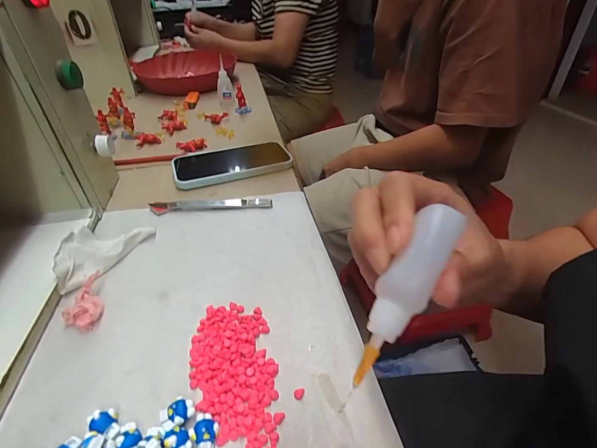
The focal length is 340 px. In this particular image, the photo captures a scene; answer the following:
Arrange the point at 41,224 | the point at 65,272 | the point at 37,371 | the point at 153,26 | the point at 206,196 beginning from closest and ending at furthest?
1. the point at 37,371
2. the point at 65,272
3. the point at 41,224
4. the point at 206,196
5. the point at 153,26

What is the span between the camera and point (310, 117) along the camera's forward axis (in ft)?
3.687

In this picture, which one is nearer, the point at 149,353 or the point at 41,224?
the point at 149,353

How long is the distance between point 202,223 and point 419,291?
0.960 feet

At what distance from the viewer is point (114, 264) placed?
329mm

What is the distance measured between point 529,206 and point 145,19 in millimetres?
2334

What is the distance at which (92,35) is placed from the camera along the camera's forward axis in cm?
68.3

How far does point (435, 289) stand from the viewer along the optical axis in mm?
149

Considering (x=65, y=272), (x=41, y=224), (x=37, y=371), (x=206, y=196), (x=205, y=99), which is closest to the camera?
(x=37, y=371)

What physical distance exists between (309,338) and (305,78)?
1.002 metres

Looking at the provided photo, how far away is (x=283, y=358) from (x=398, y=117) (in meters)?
0.573

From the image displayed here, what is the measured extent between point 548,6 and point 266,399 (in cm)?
61.9

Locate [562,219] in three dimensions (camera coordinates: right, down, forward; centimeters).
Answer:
(166.0, -2.5, 211.4)

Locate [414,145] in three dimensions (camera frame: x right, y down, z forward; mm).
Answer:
(215, -145, 622)

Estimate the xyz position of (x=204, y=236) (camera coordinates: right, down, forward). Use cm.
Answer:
(-10.3, 1.4, 36.8)

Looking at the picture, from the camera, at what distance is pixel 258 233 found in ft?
1.216

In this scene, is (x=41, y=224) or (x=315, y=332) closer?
(x=315, y=332)

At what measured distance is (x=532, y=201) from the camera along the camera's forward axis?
2.172 m

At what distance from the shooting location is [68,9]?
0.636m

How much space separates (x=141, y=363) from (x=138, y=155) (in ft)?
1.319

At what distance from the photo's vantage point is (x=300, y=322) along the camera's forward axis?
27.3cm

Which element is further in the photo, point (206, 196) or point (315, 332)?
point (206, 196)

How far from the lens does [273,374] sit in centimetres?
23.9
